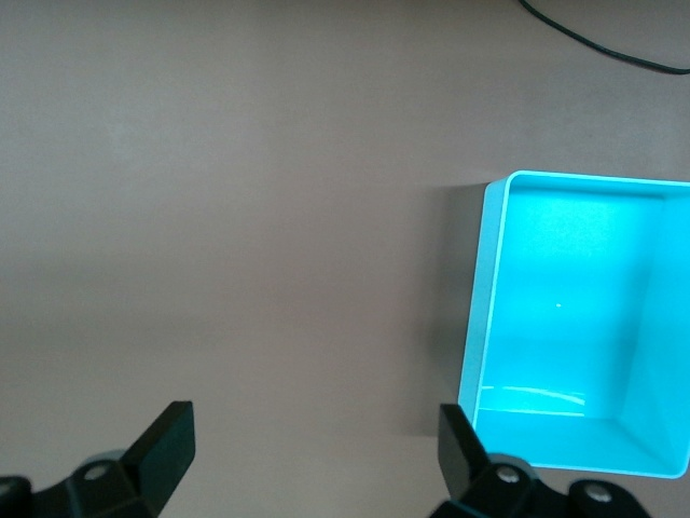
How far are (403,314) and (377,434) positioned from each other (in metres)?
0.171

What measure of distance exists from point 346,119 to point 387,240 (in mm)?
154

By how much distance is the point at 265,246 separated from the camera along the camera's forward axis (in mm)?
526

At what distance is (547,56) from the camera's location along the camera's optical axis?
0.483m

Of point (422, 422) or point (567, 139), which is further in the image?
point (422, 422)

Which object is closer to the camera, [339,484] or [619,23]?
[619,23]

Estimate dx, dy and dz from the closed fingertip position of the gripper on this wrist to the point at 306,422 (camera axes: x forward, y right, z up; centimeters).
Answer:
(40.0, -4.5, -15.9)

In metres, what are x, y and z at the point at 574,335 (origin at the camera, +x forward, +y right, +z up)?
(0.536, 0.293, -0.096)

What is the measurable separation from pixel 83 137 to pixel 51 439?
0.416m

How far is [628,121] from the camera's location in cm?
49.3

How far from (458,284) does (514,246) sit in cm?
8.3

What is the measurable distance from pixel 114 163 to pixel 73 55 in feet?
0.434

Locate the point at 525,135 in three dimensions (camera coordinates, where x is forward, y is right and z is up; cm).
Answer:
(49.8, 21.4, 15.0)

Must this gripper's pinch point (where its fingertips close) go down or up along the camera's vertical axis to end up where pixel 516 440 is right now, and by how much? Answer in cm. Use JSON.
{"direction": "down", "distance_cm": 15.6}

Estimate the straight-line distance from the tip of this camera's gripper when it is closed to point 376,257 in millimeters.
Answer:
371

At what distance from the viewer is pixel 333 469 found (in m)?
0.574

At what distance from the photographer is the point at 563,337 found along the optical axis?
53.7 cm

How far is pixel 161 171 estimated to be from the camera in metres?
0.514

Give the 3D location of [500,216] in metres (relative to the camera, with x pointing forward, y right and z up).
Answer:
(0.432, 0.159, 0.046)

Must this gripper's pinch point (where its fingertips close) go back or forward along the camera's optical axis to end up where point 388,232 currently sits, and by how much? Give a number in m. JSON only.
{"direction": "forward", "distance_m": 0.357}

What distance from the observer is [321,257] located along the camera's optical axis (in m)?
0.527

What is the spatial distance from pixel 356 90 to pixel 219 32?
174mm

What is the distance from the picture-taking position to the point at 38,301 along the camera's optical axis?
54.5 cm

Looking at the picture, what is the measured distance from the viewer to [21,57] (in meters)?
0.496
